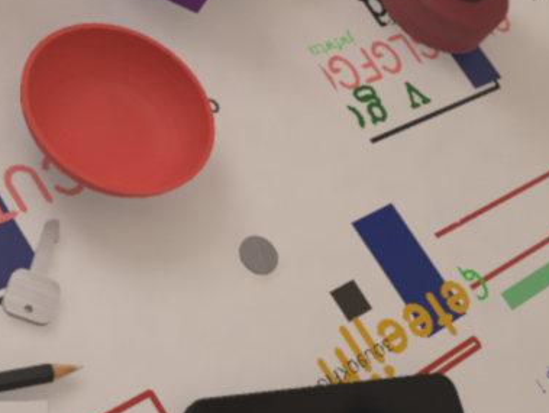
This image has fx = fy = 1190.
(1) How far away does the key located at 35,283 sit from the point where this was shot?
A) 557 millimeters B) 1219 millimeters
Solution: A)
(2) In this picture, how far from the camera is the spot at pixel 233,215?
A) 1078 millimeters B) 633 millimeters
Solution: B)
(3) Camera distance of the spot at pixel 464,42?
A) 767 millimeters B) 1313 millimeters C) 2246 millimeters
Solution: A)
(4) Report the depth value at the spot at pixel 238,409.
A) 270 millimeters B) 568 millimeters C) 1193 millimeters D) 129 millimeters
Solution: B)
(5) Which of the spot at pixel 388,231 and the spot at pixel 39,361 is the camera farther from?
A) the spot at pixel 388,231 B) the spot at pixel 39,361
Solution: A)
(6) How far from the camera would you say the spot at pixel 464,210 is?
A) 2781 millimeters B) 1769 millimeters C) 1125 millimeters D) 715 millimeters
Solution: D)
